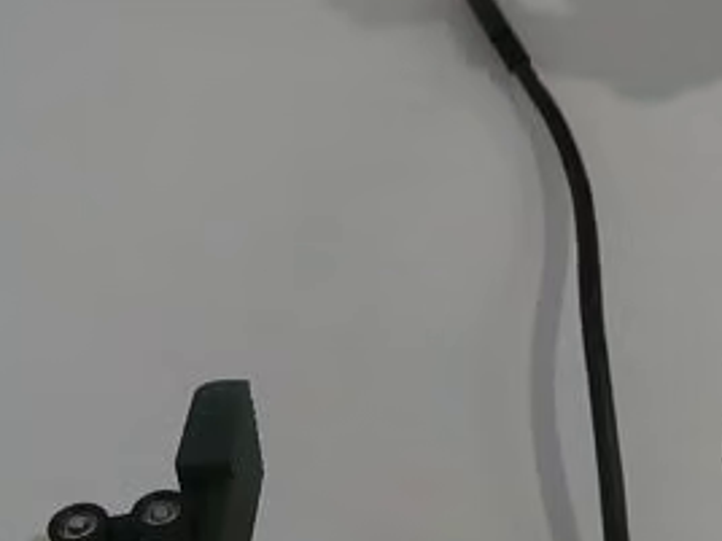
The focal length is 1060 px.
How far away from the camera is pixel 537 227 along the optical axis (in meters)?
0.285

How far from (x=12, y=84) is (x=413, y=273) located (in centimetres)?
15.4

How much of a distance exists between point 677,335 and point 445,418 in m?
0.061

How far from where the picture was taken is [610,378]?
255 millimetres

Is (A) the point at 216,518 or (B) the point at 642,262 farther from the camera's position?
(B) the point at 642,262

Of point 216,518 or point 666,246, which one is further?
point 666,246

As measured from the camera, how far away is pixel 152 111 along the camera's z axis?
1.103 ft

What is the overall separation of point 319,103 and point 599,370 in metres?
0.124

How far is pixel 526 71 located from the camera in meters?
0.312

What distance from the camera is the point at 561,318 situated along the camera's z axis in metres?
0.268

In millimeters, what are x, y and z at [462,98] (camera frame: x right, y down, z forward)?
(30, -50, 316)

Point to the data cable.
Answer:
(591, 337)

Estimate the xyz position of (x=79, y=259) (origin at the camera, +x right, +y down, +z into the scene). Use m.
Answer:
(-0.079, -0.002, 0.310)

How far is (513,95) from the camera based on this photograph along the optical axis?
312 mm

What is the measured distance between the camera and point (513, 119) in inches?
12.09

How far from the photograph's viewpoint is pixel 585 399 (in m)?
0.255

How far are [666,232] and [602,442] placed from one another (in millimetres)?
61
